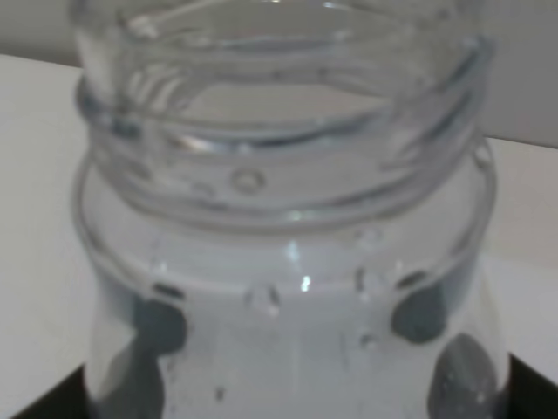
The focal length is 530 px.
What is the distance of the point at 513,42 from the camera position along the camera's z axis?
30.2 centimetres

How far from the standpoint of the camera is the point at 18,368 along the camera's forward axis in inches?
8.39

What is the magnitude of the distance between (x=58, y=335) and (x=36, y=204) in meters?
0.089

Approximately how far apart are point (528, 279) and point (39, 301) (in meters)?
0.235

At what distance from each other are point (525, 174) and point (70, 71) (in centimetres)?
32.5

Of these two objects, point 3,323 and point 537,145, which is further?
point 537,145

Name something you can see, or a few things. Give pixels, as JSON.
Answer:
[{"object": "bottle", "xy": [288, 227]}]

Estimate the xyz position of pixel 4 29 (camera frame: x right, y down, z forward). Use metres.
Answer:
(-0.209, -0.137, 0.405)

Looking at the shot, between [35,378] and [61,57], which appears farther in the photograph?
[61,57]

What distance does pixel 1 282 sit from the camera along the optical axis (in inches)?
9.65

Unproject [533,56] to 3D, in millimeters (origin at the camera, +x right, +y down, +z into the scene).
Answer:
(142, -87, 302)

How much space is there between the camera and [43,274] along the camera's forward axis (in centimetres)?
25.1

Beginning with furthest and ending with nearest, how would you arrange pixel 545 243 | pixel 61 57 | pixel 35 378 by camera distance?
pixel 61 57 → pixel 545 243 → pixel 35 378

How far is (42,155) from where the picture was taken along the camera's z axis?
31.8 centimetres

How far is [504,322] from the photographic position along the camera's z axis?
0.814ft

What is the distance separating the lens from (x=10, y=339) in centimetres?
22.3

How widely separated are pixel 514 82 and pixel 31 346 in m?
0.289

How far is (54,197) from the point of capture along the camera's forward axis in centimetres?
29.2
